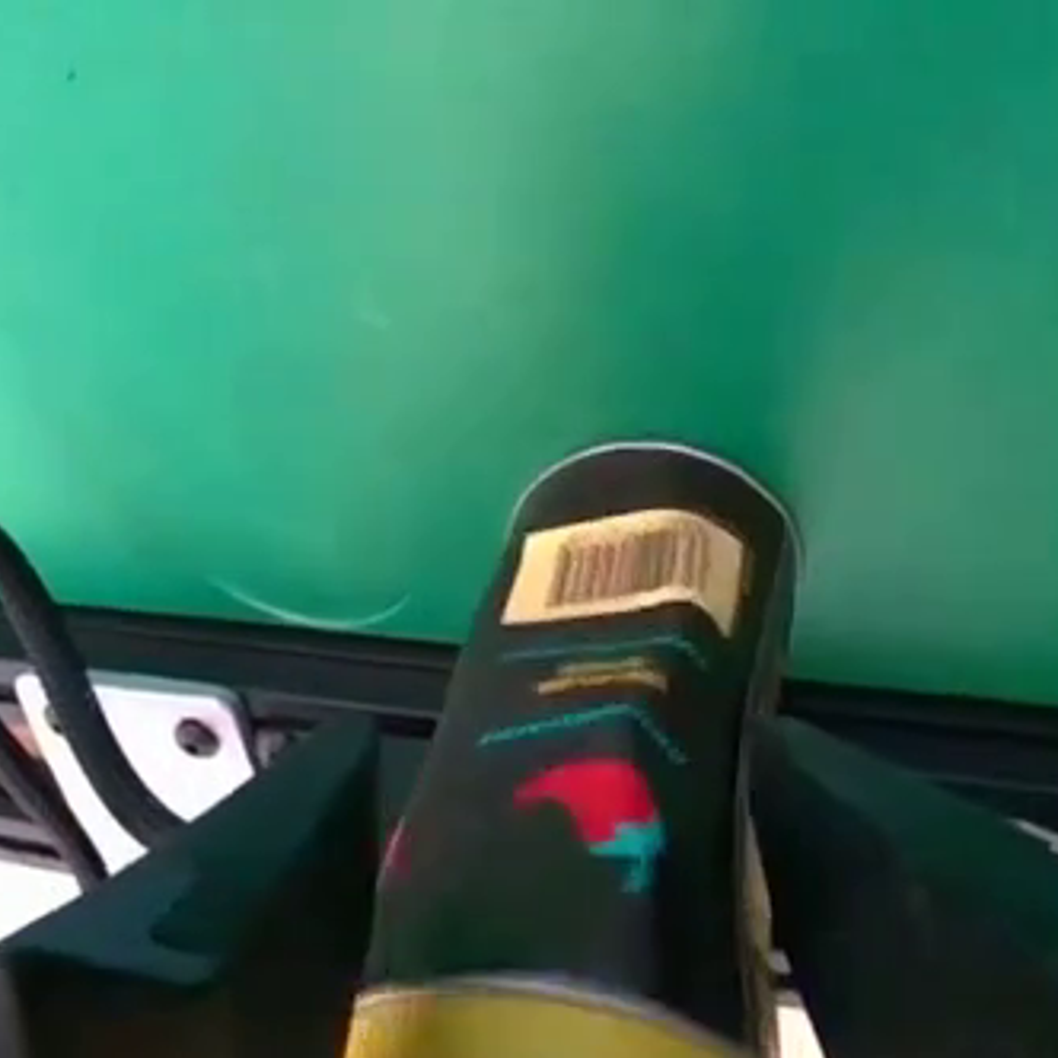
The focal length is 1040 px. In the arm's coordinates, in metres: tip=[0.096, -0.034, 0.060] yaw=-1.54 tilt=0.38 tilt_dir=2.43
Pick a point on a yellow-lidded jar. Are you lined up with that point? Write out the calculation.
Yellow-lidded jar: pixel (603, 795)
Where the gripper would land: (611, 507)
Offset right in the image ~ 0.007 m
Offset up in the image ~ -0.005 m
Image right, in the arm's axes = (cos(yaw), sin(yaw)) = (cos(-1.54), sin(-1.54)) = (0.031, -1.000)
Image up, in the arm's axes = (-sin(yaw), cos(yaw)) = (1.000, 0.031)
Move = offset right * image right + offset up * image up = 0.007 * (0.031, -1.000) + (-0.005) * (1.000, 0.031) = (-0.005, -0.007) m
Target = tip + move = (0.096, -0.034) + (-0.005, -0.007) = (0.091, -0.041) m
Distance to move = sqrt((-0.005)**2 + (-0.007)**2) = 0.009 m
Lined up (within 0.02 m)? 0.009 < 0.02, so yes
